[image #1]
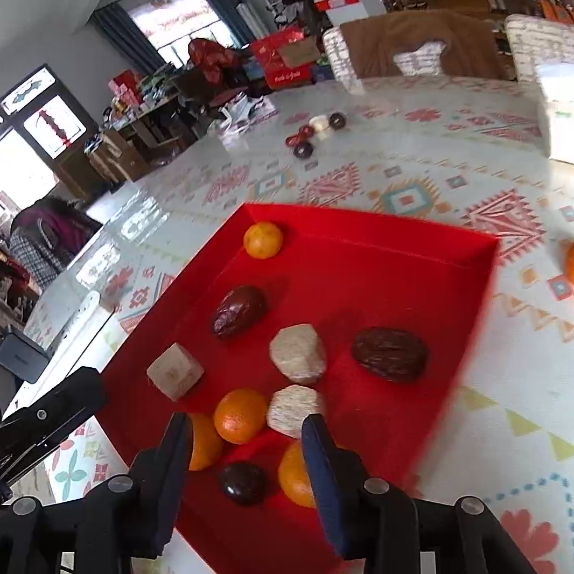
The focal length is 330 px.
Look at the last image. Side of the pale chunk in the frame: left.
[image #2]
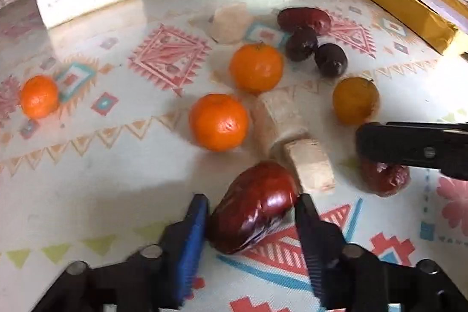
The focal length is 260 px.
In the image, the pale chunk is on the right.
